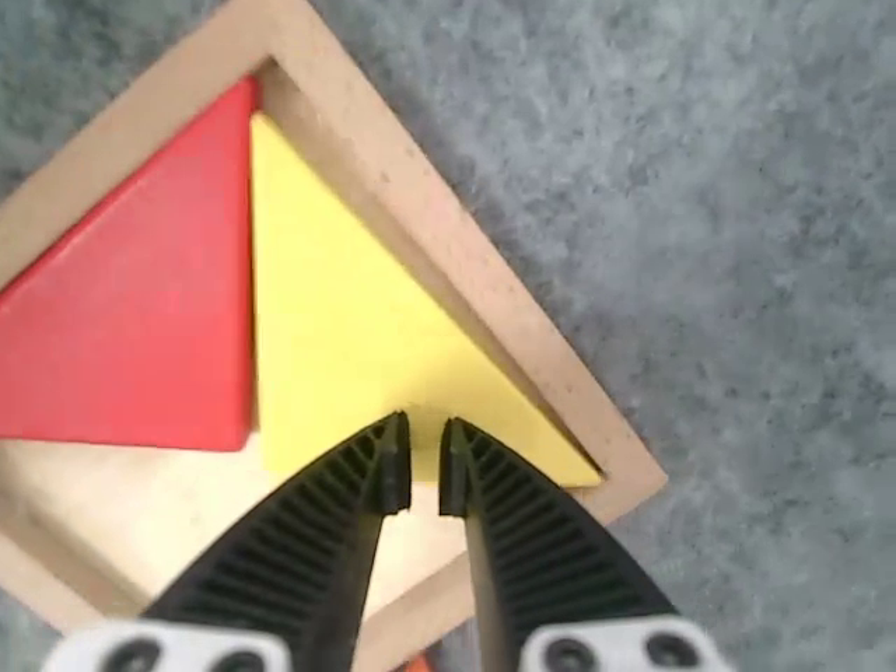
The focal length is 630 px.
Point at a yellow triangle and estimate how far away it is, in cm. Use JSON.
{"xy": [350, 308], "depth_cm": 12.2}
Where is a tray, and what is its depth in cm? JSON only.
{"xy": [468, 266], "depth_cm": 11.9}
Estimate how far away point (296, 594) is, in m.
0.084
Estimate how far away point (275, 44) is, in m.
0.103
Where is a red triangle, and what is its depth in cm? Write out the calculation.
Pixel: (126, 322)
Endpoints: (34, 261), (251, 264)
Apparent size = sqrt((251 - 34)^2 + (264 - 261)^2) = 217 px
Actual size: about 3.8 cm
Depth = focal length * actual size / apparent size = 630 * 3.8 / 217 = 11.0 cm
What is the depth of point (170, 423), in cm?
12.4
